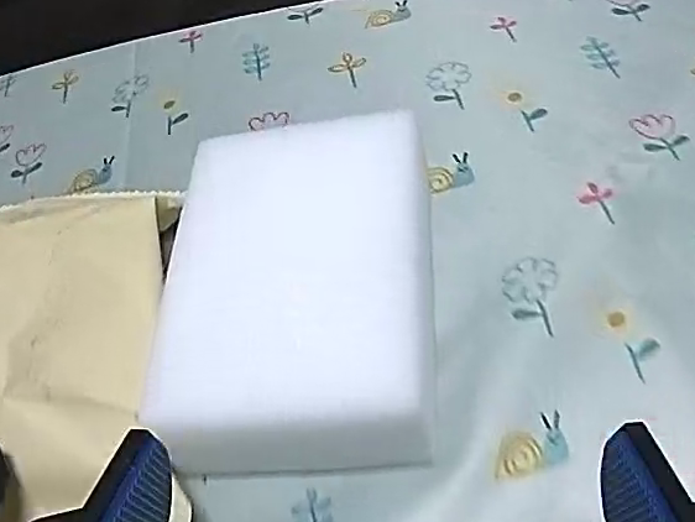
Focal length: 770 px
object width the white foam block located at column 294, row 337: 7 cm
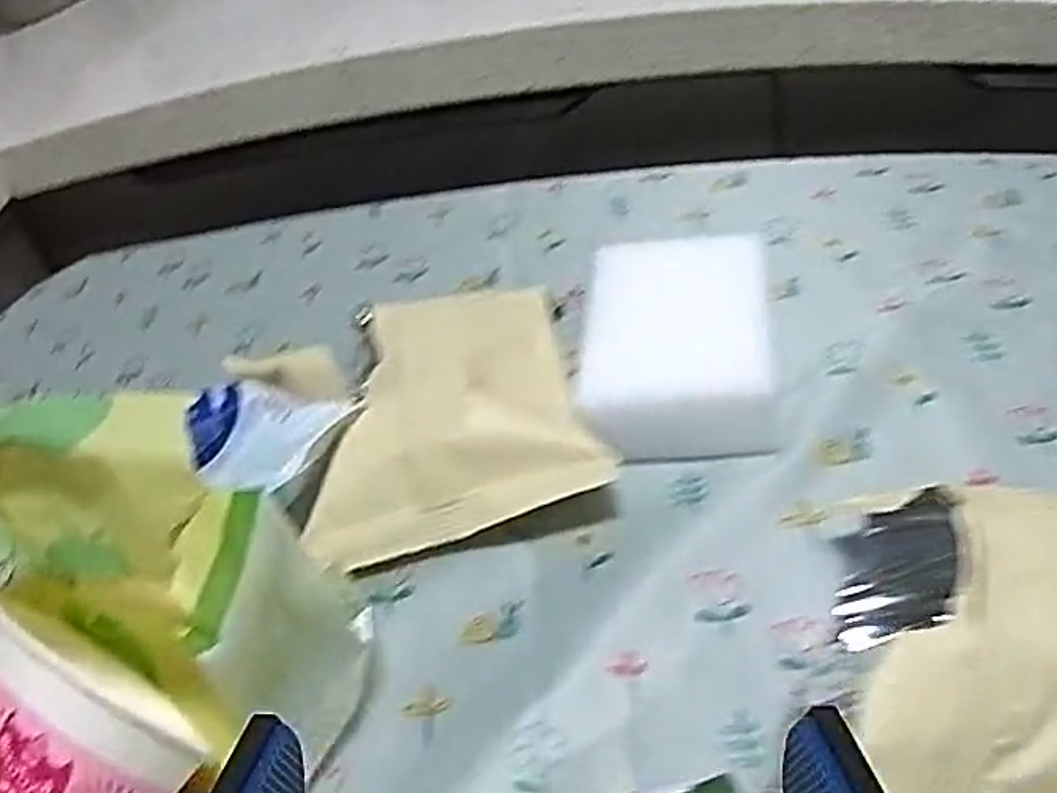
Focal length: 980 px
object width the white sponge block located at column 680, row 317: 7 cm
